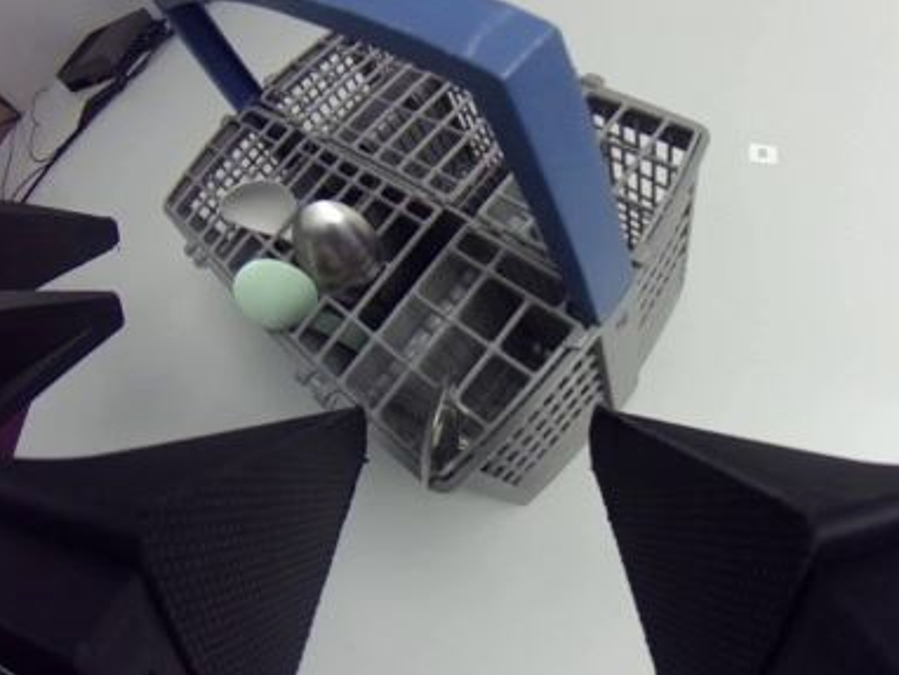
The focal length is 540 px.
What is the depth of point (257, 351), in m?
0.332
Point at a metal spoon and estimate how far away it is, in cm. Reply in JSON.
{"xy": [333, 238], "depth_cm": 16.7}
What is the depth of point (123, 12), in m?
0.768
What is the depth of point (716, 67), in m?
0.338
